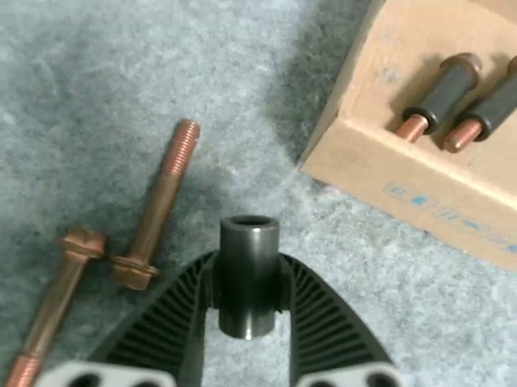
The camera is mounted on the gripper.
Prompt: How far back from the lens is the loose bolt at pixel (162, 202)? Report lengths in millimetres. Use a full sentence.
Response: The loose bolt at pixel (162, 202) lies at roughly 145 mm from the camera.

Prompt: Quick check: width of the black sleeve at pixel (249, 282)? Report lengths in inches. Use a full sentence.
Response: Side to side, the width of the black sleeve at pixel (249, 282) is about 1 in.

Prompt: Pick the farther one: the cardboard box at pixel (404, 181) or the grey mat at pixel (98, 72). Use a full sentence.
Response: Between the cardboard box at pixel (404, 181) and the grey mat at pixel (98, 72), the one lying at greater depth is the grey mat.

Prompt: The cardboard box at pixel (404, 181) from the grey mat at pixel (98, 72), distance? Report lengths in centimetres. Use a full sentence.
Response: The straight-line distance between the cardboard box at pixel (404, 181) and the grey mat at pixel (98, 72) is 14 cm.

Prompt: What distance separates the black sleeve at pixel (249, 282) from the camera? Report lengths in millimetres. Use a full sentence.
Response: The depth of the black sleeve at pixel (249, 282) is 110 mm.

